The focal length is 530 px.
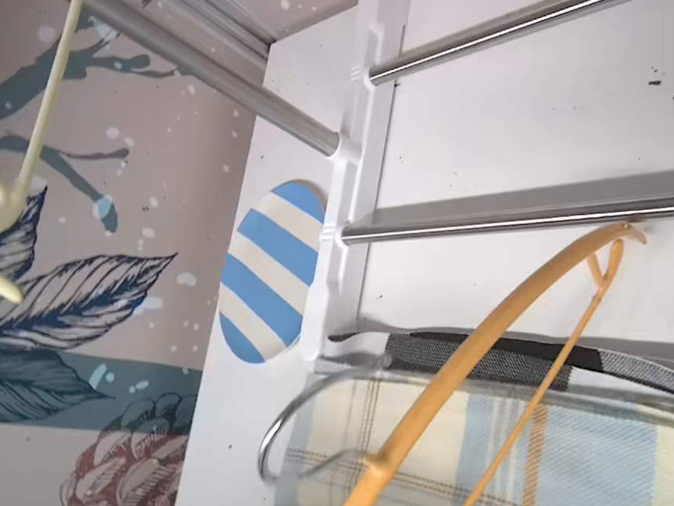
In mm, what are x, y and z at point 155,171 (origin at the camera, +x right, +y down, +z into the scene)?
(-232, -96, 750)

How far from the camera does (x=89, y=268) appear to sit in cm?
68.9

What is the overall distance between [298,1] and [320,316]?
1.459 feet

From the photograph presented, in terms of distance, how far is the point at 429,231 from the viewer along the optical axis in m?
0.477

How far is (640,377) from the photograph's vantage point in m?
0.315

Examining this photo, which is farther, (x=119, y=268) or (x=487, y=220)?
(x=119, y=268)

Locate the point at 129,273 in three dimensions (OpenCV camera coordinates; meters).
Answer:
(-0.259, 0.029, 0.720)

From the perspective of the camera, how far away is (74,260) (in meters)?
0.680

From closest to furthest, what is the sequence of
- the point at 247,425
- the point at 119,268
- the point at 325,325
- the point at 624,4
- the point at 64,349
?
the point at 624,4
the point at 325,325
the point at 247,425
the point at 64,349
the point at 119,268

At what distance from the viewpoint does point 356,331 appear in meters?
0.511

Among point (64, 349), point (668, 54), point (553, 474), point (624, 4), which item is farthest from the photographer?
point (64, 349)

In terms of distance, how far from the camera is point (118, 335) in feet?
2.321

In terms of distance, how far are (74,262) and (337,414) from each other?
399mm

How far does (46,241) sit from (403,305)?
433 mm

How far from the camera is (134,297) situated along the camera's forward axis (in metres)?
0.724

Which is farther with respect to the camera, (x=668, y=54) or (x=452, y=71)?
(x=452, y=71)

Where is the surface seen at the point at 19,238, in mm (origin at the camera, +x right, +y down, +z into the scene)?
(-346, -10, 644)

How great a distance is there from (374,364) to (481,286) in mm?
120

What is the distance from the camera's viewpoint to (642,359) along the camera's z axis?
0.322 metres

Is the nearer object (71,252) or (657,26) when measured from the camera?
(657,26)

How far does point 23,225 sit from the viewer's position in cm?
64.8

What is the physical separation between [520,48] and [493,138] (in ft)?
0.259

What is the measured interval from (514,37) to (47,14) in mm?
524
